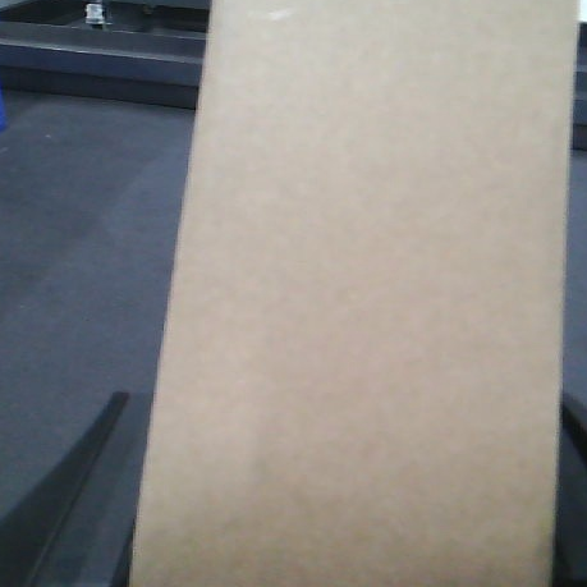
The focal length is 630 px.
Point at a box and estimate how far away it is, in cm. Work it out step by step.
Location: (367, 305)
Opposite edges: (173, 271), (563, 289)
Size in the image = sqrt((563 - 173)^2 + (289 - 271)^2) = 390 px
True size: about 5.1 cm
Depth = focal length * true size / size in the image = 630 * 5.1 / 390 = 8.2 cm
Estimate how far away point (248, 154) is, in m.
0.084
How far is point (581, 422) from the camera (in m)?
0.096
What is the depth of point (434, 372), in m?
0.081
